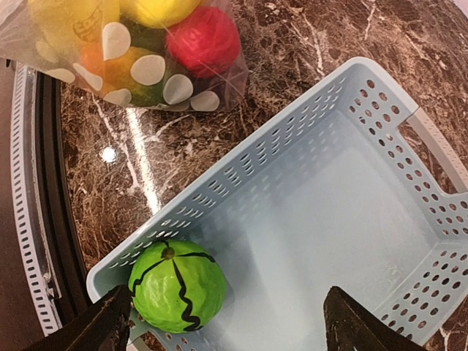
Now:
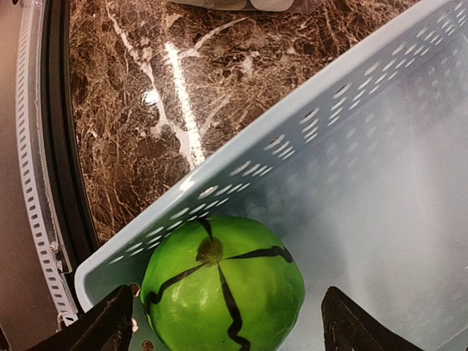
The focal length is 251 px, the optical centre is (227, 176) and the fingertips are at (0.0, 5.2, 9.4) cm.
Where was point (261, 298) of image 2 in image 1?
[195, 276]
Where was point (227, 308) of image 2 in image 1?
[178, 281]
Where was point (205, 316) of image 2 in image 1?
[166, 286]
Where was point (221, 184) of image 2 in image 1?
[172, 218]
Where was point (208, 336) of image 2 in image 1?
[168, 298]
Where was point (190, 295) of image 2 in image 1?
[158, 276]
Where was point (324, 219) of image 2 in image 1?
[239, 242]
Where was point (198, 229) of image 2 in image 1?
[161, 244]
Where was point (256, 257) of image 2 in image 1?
[192, 256]
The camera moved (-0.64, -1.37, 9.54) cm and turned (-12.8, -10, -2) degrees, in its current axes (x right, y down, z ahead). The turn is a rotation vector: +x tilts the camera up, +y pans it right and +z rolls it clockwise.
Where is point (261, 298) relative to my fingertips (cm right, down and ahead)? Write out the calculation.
Match in image 1: (195, 276)
Lens distortion: large, but it mostly cancels out here
Corrected for the turn = (195, 276) rotated by (12.8, 10, 2) degrees = (237, 214)
Shift in y = 214 - 298 = -84 px
Pixels from centre = 214 - 176 = 38 px
Depth = (focal length * move down - pixels from centre * move ahead) / shift = (251 * (-1.37) - 38 * 9.54) / (-84) = (-343.87 - 362.52) / (-84) = -706.39 / (-84) = 8.4 cm
Right of the camera ~ 1.3 cm
Down from the camera ~ 4.5 cm
Offset = (right, down, depth) - fingertips = (1.3, 4.5, 8.4) - (0.0, 5.2, 9.4) = (1.3, -0.7, -1.0) cm
Would closing now pinch that exact spot? maybe
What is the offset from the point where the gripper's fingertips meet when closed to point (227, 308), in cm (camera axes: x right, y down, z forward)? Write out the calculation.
Match in image 1: (178, 281)
Lens distortion: large, but it mostly cancels out here
Corrected for the turn = (178, 281) rotated by (12.8, 10, 2) degrees = (222, 218)
Shift in y = 218 - 308 = -90 px
Pixels from centre = 218 - 176 = 42 px
Depth = (focal length * move down - pixels from centre * move ahead) / shift = (251 * (-1.37) - 42 * 9.54) / (-90) = (-343.87 - 400.68) / (-90) = -744.55 / (-90) = 8.3 cm
Right of the camera ~ 0.0 cm
Down from the camera ~ 4.8 cm
Offset = (right, down, depth) - fingertips = (0.0, 4.8, 8.3) - (0.0, 5.2, 9.4) = (0.0, -0.4, -1.1) cm
Would closing now pinch that exact spot? yes
